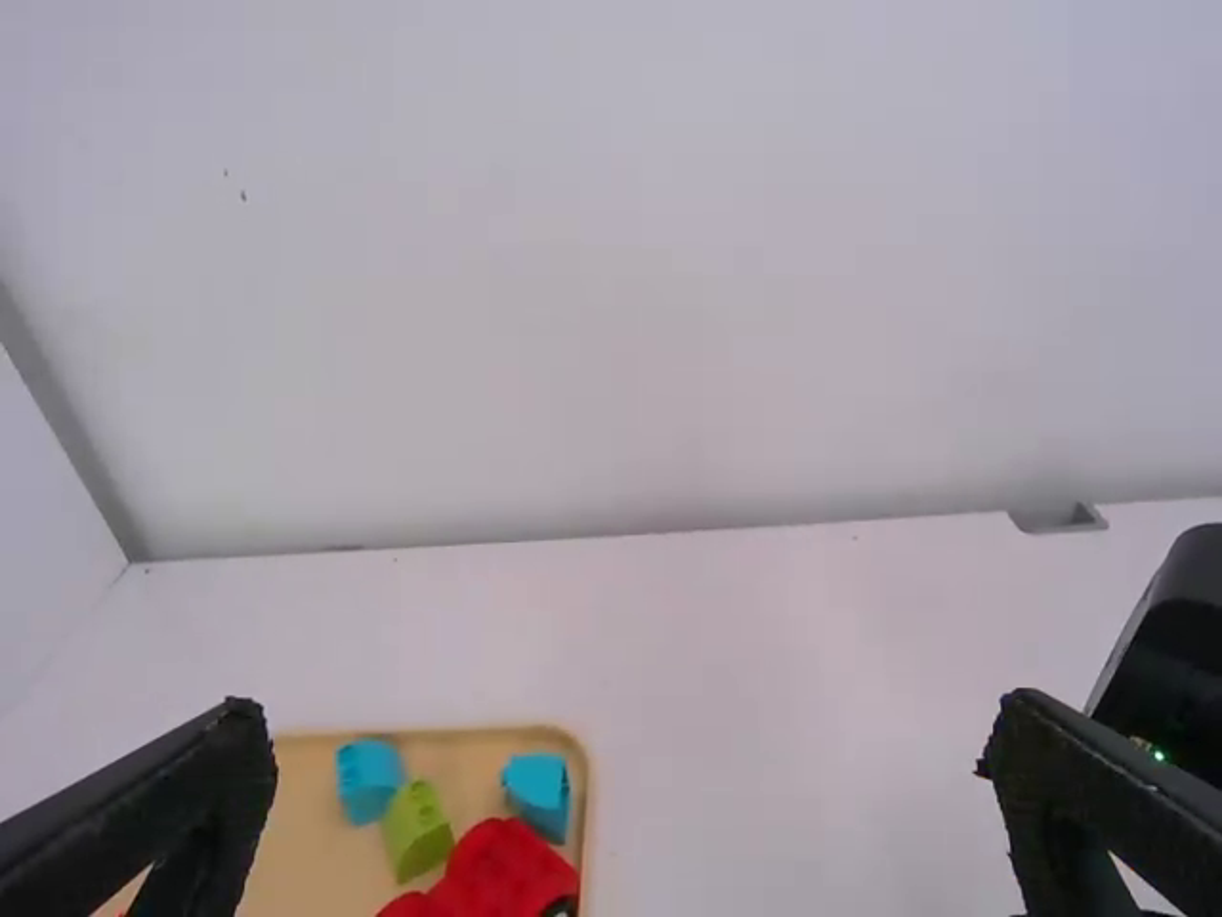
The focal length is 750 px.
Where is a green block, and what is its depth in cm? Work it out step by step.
Pixel: (419, 830)
Edges: (397, 793), (431, 869)
Size in the image = sqrt((431 - 397)^2 + (869 - 793)^2) = 83 px
Actual size: about 4.1 cm
Distance = focal length * actual size / size in the image = 750 * 4.1 / 83 = 37.0 cm
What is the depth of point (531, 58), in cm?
44.6
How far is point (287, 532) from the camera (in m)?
0.630
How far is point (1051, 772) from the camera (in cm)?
8.1
